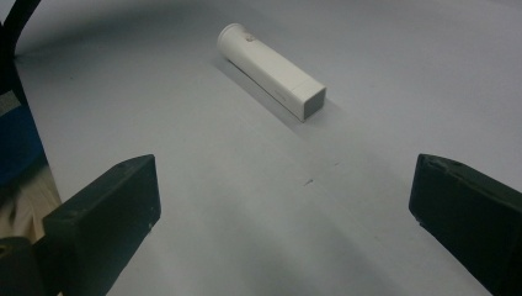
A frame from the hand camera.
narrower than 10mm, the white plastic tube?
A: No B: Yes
A
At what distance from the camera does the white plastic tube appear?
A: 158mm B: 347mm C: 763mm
A
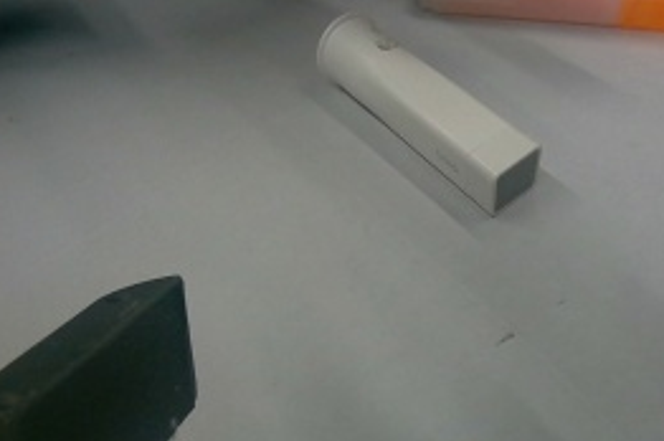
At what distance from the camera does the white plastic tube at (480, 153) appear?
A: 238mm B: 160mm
B
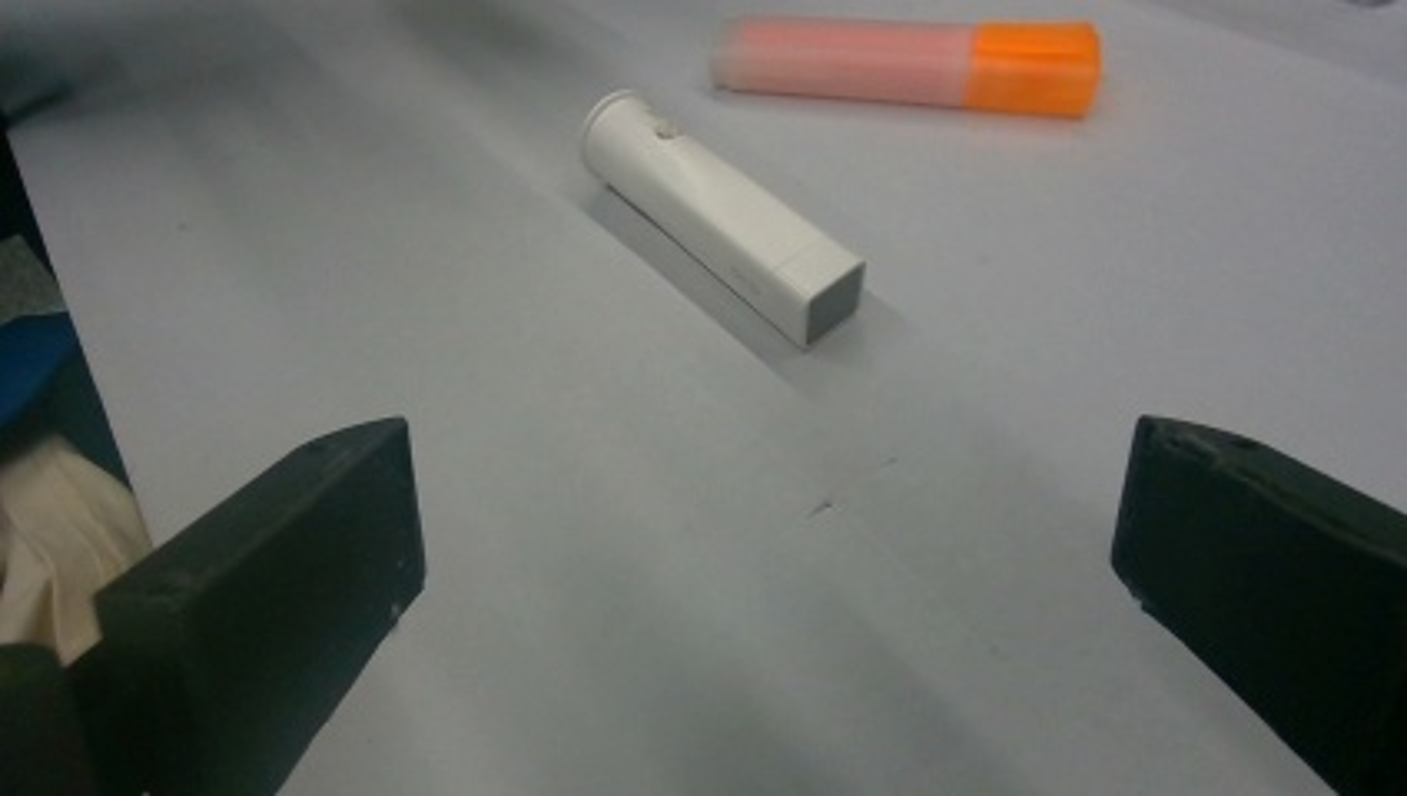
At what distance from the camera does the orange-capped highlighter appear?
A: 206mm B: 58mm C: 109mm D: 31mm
A
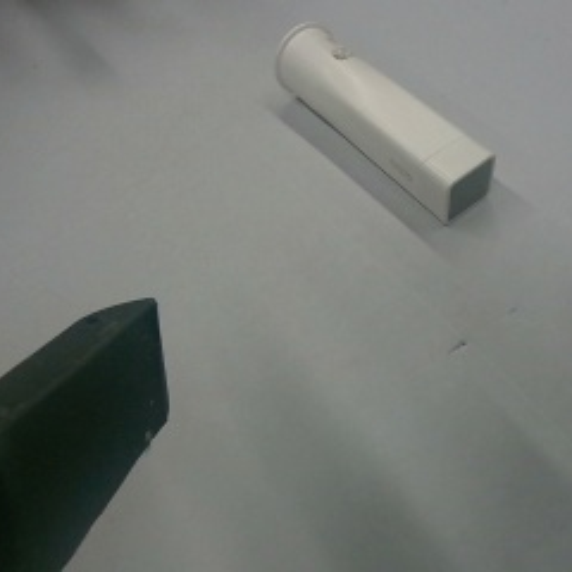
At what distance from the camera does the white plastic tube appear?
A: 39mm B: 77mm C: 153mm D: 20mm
C
